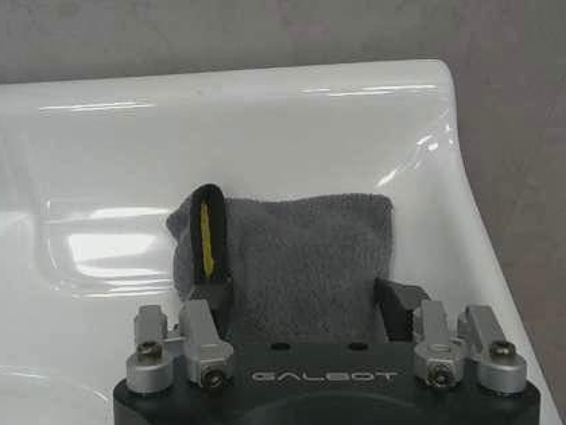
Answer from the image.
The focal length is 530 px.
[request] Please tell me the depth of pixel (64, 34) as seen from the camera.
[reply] Estimated at 238mm.
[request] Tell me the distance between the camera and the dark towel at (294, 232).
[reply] Approximately 233mm.
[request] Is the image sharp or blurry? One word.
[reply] Sharp
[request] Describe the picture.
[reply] A robot gripper marked GALBOT reaches toward a gray cloth lying in a glossy white basin.
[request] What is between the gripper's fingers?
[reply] A gray cloth
